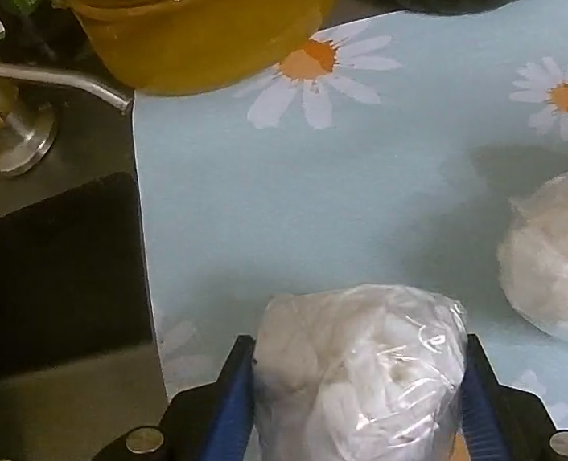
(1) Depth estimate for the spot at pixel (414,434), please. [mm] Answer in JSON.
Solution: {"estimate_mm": 83}
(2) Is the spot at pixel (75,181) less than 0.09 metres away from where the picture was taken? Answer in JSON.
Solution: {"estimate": false}
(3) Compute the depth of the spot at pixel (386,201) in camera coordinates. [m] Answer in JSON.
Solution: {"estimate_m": 0.159}
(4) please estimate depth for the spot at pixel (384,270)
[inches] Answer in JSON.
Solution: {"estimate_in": 5.9}
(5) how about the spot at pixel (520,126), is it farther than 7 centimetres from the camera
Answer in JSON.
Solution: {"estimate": true}
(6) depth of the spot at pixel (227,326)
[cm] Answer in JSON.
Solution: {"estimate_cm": 15.2}
